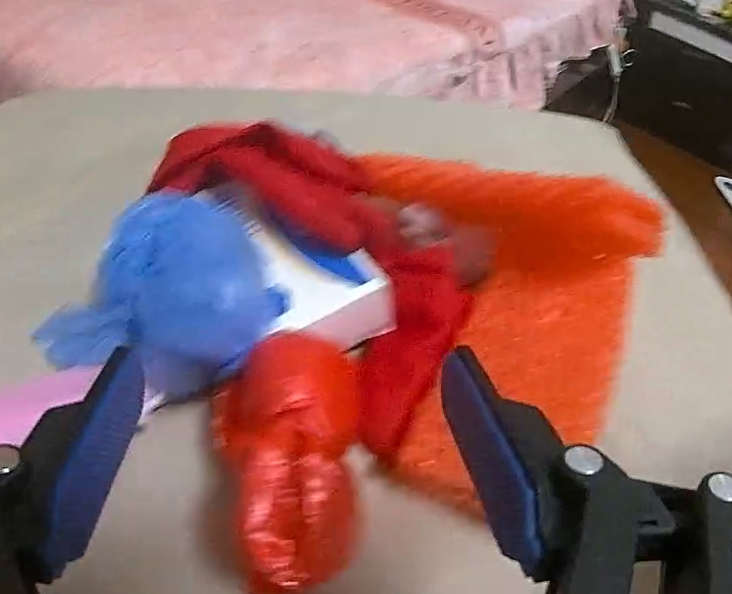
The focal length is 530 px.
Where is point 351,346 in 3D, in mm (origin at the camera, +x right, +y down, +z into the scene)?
(-6, 21, 219)

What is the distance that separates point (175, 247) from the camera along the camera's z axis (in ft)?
0.577

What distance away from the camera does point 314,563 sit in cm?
13.4

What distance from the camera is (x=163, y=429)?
0.630ft

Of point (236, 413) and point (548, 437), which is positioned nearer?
point (548, 437)

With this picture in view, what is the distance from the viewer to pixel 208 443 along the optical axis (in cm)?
19.0

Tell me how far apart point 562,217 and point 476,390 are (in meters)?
0.126

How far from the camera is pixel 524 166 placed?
1.192ft

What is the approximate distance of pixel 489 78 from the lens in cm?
88.7

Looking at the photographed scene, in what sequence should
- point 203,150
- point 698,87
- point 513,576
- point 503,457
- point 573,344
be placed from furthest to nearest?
1. point 698,87
2. point 203,150
3. point 573,344
4. point 513,576
5. point 503,457

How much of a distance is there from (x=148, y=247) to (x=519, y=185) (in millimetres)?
151

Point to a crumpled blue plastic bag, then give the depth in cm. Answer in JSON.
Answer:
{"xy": [178, 289], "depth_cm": 16.9}

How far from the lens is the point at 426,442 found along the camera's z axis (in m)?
0.181

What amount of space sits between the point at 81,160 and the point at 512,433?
344mm

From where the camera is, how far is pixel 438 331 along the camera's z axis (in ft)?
0.686

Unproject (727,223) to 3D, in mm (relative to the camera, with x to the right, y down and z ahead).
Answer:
(1073, -171, 1282)

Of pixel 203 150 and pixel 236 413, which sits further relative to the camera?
pixel 203 150

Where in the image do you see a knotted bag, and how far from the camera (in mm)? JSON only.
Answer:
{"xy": [294, 471], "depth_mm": 144}

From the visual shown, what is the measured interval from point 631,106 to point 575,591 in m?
1.953

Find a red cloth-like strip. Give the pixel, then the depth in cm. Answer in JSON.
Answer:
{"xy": [290, 177], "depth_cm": 22.4}

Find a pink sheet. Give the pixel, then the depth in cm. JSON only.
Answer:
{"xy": [15, 410], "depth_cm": 16.3}
